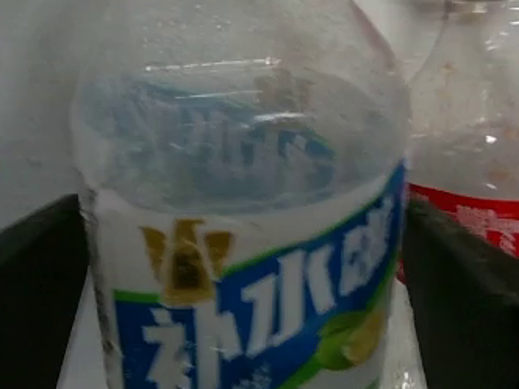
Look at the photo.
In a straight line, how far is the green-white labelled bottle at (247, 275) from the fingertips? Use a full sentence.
Right now, the green-white labelled bottle at (247, 275) is 4.9 cm from the gripper tips.

